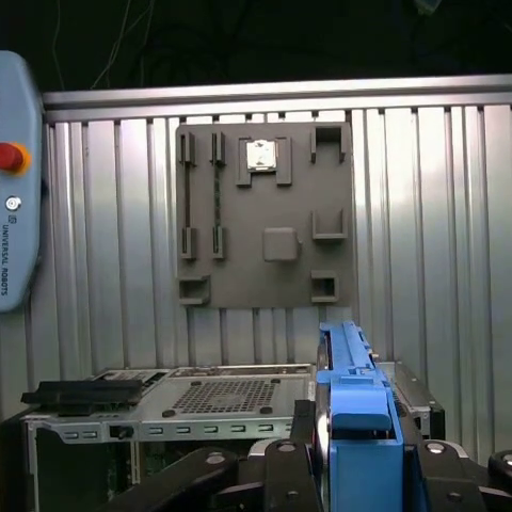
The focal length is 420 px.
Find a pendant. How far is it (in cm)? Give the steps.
Location: (6, 181)
Edges: (9, 51), (9, 310)
Size in pixels = 310 − 51 = 259 px
Physical size ≈ 29.4 cm
Depth = focal length × physical size ÷ size in pixels = 420 × 29.4 ÷ 259 = 47.7 cm
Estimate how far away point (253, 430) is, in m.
0.33
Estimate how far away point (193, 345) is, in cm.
51.0
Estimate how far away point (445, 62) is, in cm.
134.1
